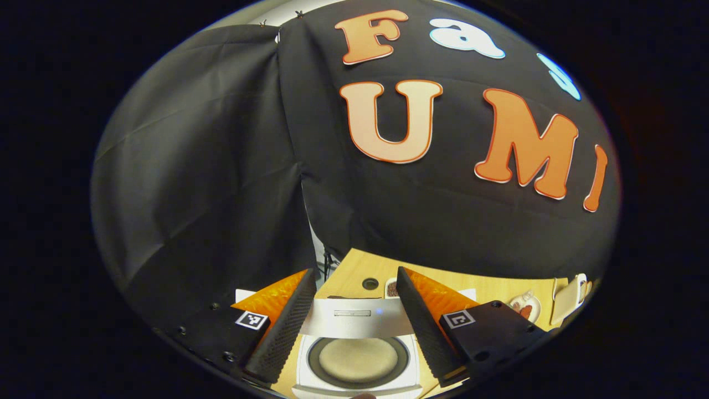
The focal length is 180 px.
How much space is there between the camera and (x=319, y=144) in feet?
2.427

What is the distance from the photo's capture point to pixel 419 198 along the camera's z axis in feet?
1.945

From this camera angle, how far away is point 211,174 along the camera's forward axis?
451mm

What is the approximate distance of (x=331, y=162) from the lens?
2.527 ft

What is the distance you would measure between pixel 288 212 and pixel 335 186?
0.928 ft

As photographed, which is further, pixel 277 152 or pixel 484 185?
pixel 277 152

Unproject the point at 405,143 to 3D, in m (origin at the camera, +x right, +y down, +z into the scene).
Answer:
(0.164, -0.215, 0.532)

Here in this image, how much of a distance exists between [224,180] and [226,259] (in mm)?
351

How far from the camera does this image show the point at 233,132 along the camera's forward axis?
19.27 inches

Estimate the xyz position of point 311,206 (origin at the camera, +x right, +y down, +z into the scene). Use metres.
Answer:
(-0.237, 0.027, 0.948)

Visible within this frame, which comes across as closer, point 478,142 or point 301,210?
point 478,142

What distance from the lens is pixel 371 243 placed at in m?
0.886

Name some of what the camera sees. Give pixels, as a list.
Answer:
- rice cooker [357, 349]

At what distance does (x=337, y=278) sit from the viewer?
1.853 feet

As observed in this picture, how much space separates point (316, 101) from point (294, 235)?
2.542 feet

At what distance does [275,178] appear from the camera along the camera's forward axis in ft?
2.383

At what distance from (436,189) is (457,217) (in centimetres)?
13.4

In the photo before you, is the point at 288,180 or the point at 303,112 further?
the point at 288,180
